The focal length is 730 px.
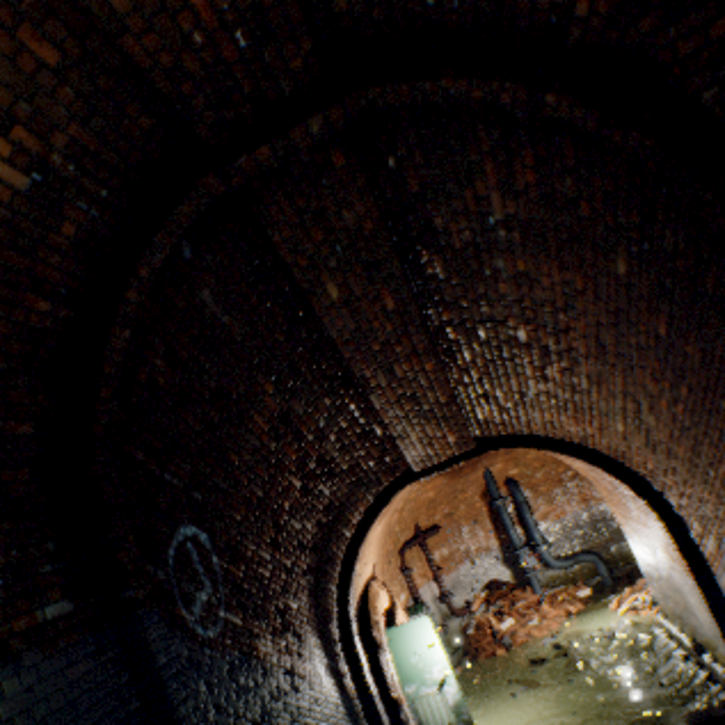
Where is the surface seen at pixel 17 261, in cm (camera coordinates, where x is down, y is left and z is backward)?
(-52, 188, -395)

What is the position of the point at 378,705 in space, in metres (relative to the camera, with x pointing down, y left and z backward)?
(4.52, -0.23, -9.04)

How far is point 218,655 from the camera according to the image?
228 inches

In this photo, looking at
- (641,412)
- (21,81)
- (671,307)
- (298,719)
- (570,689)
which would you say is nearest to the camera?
(21,81)

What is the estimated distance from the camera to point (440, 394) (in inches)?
315

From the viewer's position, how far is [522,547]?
1752cm

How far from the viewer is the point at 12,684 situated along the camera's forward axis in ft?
11.0

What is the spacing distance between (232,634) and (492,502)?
12318 millimetres

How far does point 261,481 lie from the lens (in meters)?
7.21

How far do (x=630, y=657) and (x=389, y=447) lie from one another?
7558mm

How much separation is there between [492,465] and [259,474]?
11.7m

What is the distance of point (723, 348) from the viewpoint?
5.67 m

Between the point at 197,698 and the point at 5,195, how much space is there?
3711 mm

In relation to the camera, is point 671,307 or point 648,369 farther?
point 648,369

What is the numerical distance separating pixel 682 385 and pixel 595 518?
1281 cm

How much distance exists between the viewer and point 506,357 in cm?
770

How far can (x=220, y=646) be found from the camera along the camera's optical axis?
19.3 ft

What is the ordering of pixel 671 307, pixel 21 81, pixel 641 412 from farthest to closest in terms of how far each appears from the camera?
pixel 641 412
pixel 671 307
pixel 21 81

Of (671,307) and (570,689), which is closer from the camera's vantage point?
(671,307)

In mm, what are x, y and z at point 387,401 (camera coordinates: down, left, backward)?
(472, -250, -7792)

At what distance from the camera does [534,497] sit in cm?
1853

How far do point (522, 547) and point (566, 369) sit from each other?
1096cm
